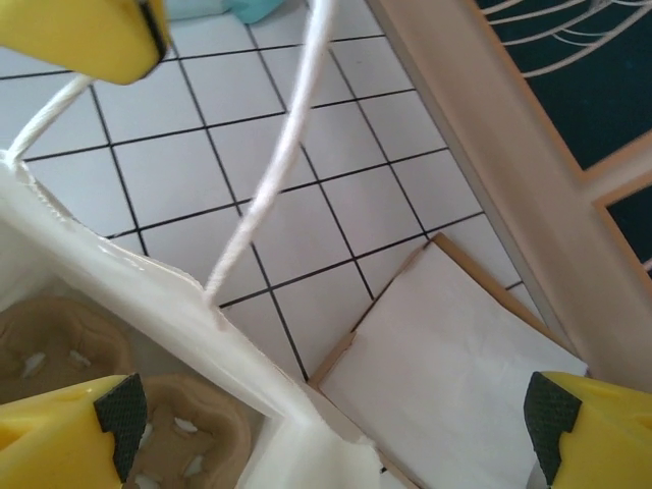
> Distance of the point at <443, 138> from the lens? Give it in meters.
0.550 meters or so.
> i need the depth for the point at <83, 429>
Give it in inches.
2.9 inches.
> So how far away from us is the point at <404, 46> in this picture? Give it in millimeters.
The depth is 590 millimeters.
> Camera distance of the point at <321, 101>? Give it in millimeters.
512 millimeters, roughly.
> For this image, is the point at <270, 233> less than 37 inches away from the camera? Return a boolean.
True
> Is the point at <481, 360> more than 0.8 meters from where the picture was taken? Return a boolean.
False
